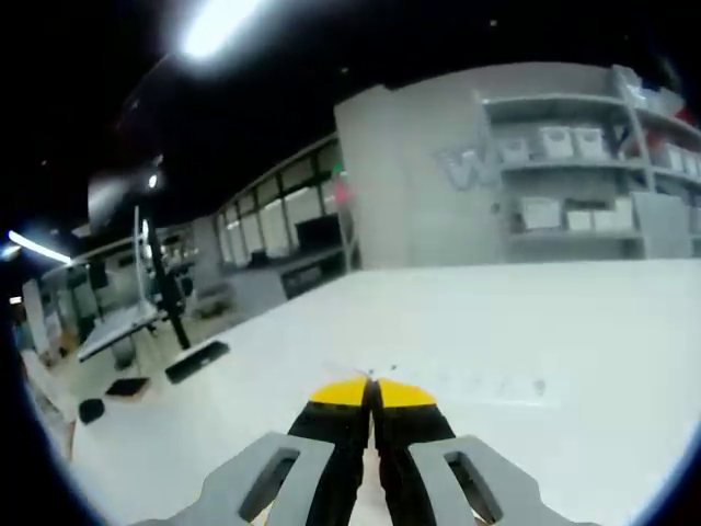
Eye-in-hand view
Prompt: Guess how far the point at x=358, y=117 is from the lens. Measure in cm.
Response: The camera is 229.2cm from the point at x=358, y=117.

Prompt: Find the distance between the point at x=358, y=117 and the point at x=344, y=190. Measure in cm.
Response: It's about 92.5cm.

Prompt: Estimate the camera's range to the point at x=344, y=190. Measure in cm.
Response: 257.5cm.

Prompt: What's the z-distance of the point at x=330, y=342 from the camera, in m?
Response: It's 0.432m away.

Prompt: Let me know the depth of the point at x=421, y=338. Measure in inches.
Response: Maybe 15.2in.

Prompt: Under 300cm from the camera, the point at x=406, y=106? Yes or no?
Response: yes

